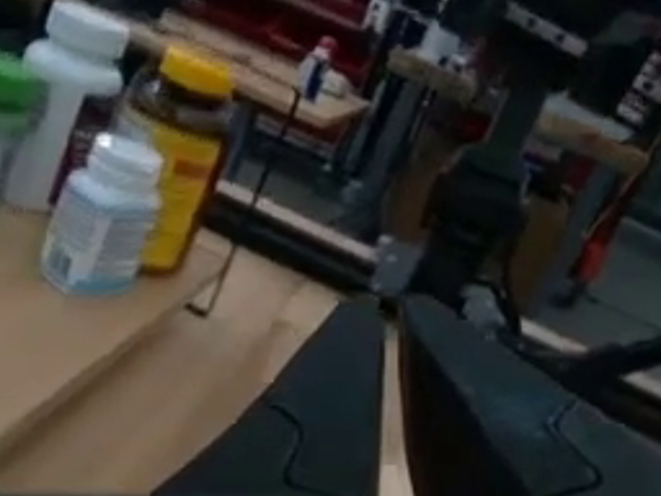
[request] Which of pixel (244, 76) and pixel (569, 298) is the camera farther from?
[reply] Pixel (569, 298)
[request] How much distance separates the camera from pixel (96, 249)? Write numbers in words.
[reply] Forty-five centimetres
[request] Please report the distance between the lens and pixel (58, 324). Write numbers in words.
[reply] Forty-three centimetres
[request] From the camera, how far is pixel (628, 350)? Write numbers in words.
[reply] Seventy-six centimetres
